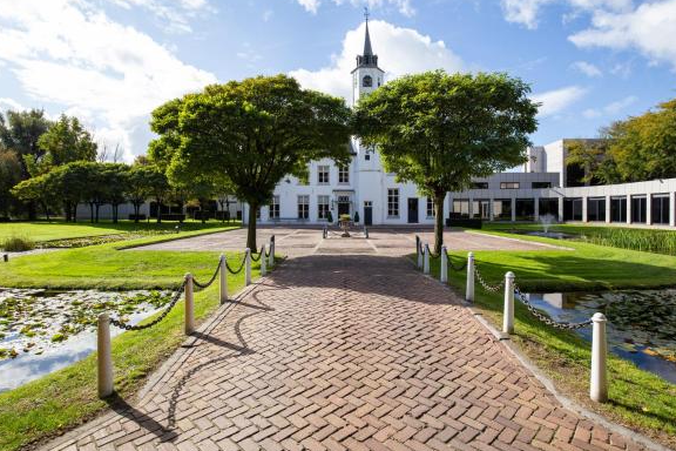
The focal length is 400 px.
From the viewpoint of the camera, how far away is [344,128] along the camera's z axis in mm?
13846

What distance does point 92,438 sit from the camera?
3566 mm

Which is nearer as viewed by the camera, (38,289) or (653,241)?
(38,289)

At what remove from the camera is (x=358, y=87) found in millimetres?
40696

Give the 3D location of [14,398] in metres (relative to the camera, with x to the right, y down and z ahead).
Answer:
(-3.41, 1.82, 4.34)

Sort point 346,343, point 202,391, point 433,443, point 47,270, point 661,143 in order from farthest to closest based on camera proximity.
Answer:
point 661,143
point 47,270
point 346,343
point 202,391
point 433,443

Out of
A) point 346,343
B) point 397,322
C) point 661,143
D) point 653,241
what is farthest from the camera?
point 661,143

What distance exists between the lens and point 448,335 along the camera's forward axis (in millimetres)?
6088

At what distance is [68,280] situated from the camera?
1119 centimetres

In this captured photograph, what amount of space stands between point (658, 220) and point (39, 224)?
182 ft

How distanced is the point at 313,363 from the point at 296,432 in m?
1.47

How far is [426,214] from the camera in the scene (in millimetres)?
38516

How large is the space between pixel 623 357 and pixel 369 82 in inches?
1532

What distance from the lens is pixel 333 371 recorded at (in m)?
4.79

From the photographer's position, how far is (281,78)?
43.7 ft

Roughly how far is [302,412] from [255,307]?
13.4ft

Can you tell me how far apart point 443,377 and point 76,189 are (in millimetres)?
42441

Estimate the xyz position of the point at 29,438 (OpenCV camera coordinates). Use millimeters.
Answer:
(-2656, 1836, 3554)

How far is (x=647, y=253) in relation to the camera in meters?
15.2

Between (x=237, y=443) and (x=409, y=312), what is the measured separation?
4.46m

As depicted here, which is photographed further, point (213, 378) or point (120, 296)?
point (120, 296)

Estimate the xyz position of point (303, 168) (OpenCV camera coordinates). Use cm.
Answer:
(-139, -233, 1611)

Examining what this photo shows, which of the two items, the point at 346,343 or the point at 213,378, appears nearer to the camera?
the point at 213,378
